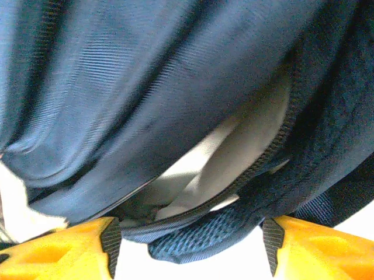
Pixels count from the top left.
### How much should the end effector move right or left, up or down, and forward or back to get to the webbing strap @ (330, 204)?
right: 5.2 centimeters; up: 1.4 centimeters; back: 0.3 centimeters

